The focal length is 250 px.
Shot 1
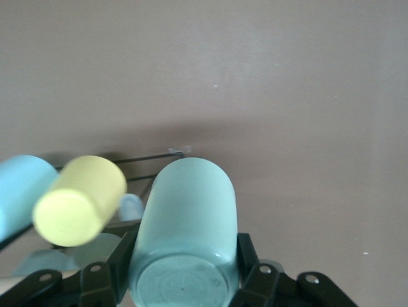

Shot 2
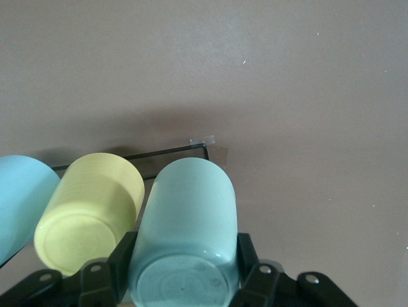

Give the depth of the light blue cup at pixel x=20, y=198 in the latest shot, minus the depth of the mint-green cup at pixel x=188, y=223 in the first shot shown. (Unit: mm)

57 mm

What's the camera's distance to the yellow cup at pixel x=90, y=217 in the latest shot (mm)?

167 mm

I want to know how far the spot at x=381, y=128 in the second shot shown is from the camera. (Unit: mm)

315 mm

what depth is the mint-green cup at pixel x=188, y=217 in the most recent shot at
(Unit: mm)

134 mm

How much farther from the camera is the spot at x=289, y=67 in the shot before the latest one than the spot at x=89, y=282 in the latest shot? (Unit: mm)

235 mm

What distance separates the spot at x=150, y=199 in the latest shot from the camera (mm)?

168 mm

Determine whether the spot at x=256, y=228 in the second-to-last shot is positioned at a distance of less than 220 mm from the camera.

no

